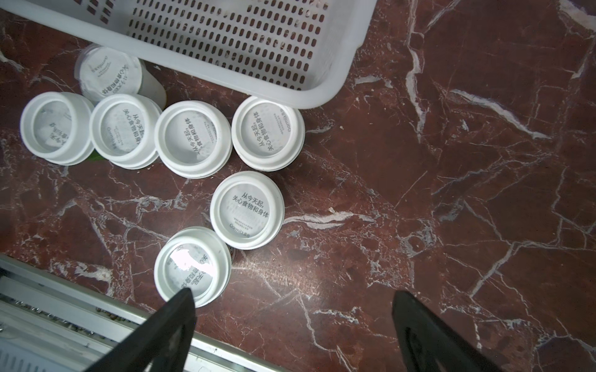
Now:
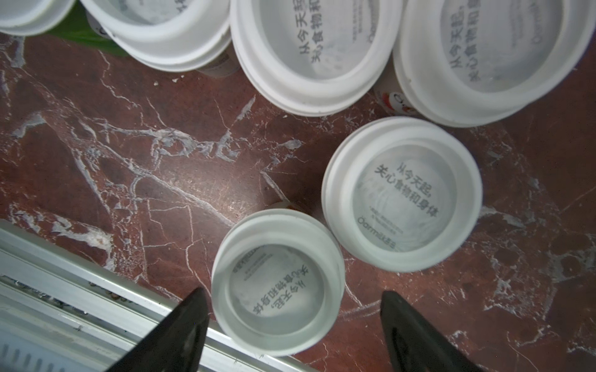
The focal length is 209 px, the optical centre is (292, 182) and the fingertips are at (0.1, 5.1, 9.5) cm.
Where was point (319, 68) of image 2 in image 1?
[199, 157]
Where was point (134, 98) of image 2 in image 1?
[126, 182]
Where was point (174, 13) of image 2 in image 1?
[135, 146]
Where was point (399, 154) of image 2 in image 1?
[240, 188]
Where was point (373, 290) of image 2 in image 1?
[286, 283]
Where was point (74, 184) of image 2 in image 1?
[90, 240]
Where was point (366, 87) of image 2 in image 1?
[222, 160]
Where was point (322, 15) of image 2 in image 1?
[198, 135]
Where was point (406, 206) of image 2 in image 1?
[251, 214]
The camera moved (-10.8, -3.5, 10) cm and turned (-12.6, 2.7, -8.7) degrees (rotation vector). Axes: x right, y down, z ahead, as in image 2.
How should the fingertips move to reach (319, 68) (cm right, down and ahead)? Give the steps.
In image 1: (199, 157)
Lens distortion: small
Corrected for the turn = (199, 157) rotated by (12.6, -2.7, 8.7) degrees = (190, 91)
Disparity in x = 190 - 319 = -129 px
Pixels from centre = 190 - 292 = -102 px
Depth = (focal length * move right - pixels from centre * move ahead) / disparity = (209 * (-10.8) - (-102) * 10) / (-129) = (-2257.2 - (-1020)) / (-129) = -1237.2 / (-129) = 9.6 cm
Right of the camera ~ 1.2 cm
Down from the camera ~ -4.9 cm
From the fingertips = (right, down, depth) - fingertips = (1.2, -4.9, 9.6) - (0.1, 5.1, 9.5) = (1.1, -10.0, 0.1) cm
Would the fingertips close on that exact spot? no
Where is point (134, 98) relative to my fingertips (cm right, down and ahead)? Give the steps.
In image 1: (126, 182)
Lens distortion: small
Corrected for the turn = (126, 182) rotated by (12.6, -2.7, 8.7) degrees = (108, 106)
Disparity in x = 108 - 134 = -26 px
Pixels from centre = 108 - 292 = -184 px
Depth = (focal length * move right - pixels from centre * move ahead) / disparity = (209 * (-10.8) - (-184) * 10) / (-26) = (-2257.2 - (-1840)) / (-26) = -417.2 / (-26) = 16.0 cm
Right of the camera ~ -12.1 cm
Down from the camera ~ -6.0 cm
From the fingertips = (right, down, depth) - fingertips = (-12.1, -6.0, 16.0) - (0.1, 5.1, 9.5) = (-12.2, -11.1, 6.5) cm
Would the fingertips close on that exact spot? no
